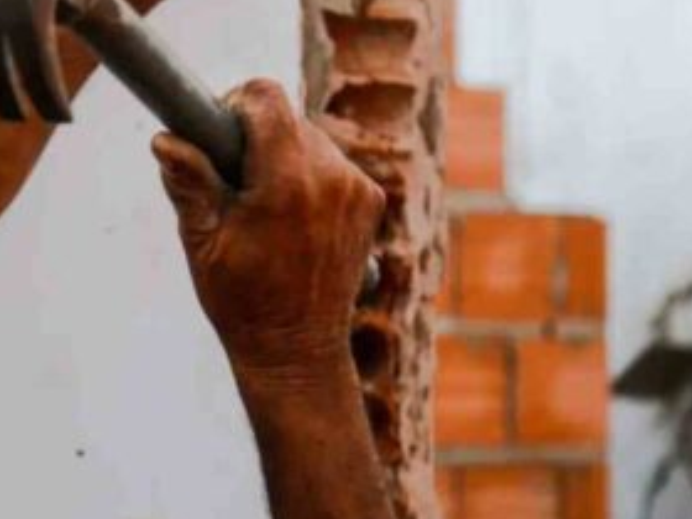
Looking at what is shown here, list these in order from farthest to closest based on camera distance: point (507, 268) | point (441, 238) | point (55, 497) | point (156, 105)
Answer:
point (507, 268)
point (441, 238)
point (55, 497)
point (156, 105)

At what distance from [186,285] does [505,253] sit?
2.77 m

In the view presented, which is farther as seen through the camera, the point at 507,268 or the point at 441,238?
the point at 507,268

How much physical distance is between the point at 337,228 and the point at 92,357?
405mm

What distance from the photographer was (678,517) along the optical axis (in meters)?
4.98

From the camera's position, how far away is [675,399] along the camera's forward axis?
16.4 ft

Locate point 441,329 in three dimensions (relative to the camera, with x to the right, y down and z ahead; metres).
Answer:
(0.20, 0.15, 4.21)

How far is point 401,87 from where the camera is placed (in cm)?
178

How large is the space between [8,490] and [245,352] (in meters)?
0.39

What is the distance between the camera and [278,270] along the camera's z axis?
48.3 inches

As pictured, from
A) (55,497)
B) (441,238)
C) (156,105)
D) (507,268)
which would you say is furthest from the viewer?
(507,268)

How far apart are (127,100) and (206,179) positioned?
1.26ft

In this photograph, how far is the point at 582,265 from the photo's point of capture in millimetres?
4421

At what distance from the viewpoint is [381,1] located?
5.80 ft

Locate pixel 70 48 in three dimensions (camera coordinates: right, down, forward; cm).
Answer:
(-21, -16, 148)

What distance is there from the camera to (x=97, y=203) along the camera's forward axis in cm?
158

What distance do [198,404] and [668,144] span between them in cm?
347

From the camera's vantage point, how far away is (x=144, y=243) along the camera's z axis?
1601mm

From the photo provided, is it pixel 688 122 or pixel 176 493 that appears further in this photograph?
pixel 688 122

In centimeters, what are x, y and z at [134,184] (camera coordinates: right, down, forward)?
(-17, -6, 159)

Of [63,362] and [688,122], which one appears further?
[688,122]

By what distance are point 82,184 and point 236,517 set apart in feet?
0.99

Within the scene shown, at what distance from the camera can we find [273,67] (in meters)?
1.65
